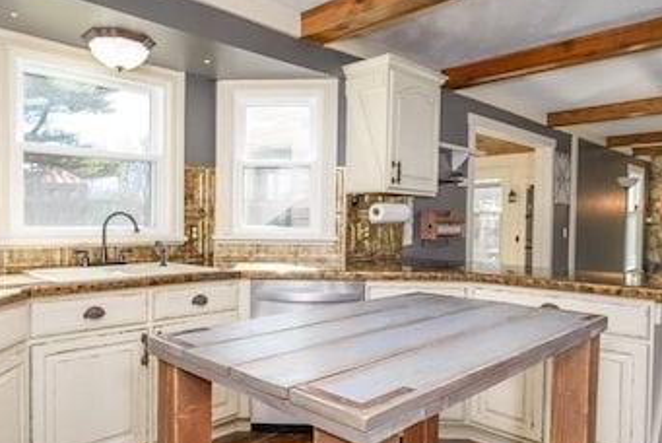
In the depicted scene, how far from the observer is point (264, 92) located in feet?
10.7

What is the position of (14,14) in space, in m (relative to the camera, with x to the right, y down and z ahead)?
(-1.44, -0.94, 2.07)

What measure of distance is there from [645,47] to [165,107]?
298 cm

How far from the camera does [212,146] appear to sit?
316 cm

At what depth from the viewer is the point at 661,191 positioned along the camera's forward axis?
9.00 metres

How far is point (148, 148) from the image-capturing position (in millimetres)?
2900

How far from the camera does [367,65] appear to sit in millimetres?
3289

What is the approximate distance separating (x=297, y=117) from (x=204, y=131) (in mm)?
651

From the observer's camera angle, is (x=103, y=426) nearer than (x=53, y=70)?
Yes

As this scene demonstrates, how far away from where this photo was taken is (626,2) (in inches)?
120

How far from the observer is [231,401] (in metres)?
2.63

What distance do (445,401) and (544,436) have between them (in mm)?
1930

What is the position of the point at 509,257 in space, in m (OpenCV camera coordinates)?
(2.00, 0.43, 6.09)

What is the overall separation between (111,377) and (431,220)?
2.69 m

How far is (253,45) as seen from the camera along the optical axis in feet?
8.97

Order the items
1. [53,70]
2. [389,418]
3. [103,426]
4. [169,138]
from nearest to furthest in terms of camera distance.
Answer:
[389,418] < [103,426] < [53,70] < [169,138]

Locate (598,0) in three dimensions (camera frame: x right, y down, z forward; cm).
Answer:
(144, -121, 301)

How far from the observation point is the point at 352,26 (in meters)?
2.86

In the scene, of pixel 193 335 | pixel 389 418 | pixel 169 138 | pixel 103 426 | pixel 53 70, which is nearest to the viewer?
pixel 389 418

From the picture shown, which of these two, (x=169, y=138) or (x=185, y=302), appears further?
(x=169, y=138)

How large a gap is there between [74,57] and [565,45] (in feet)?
10.3

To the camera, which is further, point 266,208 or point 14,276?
point 266,208

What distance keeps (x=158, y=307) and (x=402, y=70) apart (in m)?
2.17
